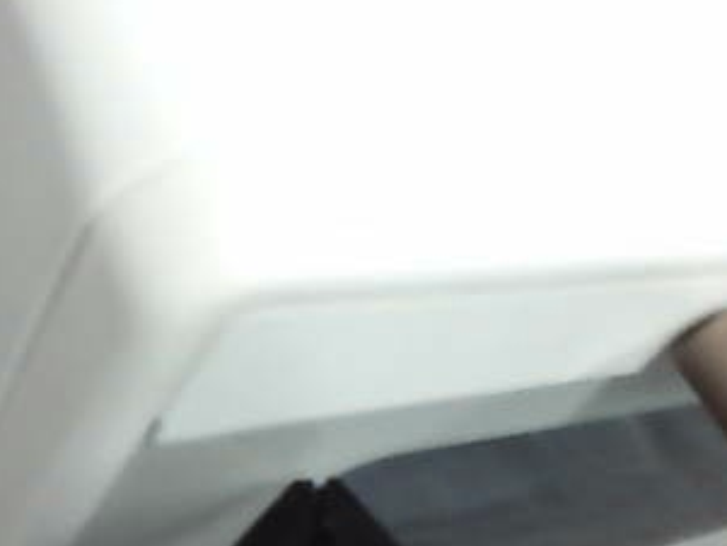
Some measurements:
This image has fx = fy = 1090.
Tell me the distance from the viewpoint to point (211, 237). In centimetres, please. 9.1 cm, roughly.
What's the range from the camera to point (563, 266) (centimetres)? 11.3 cm.
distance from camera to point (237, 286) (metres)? Estimated at 0.091 m.
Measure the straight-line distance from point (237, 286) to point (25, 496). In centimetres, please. About 3.9 cm.
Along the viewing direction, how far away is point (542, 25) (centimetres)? It's roughly 13.7 cm from the lens.
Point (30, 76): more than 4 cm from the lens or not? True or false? true
